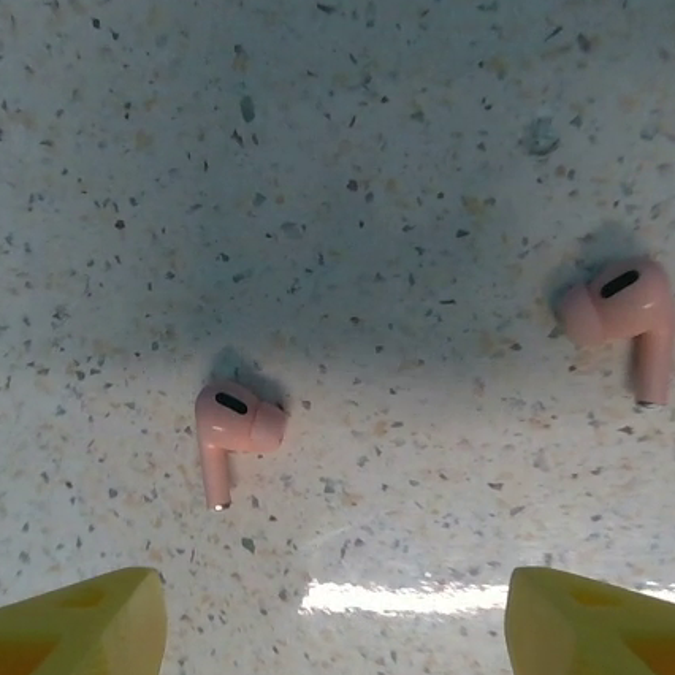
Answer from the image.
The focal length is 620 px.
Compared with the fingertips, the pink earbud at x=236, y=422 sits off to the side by 0.8 inches to the left.
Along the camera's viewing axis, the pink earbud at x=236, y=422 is 5.5 inches out.
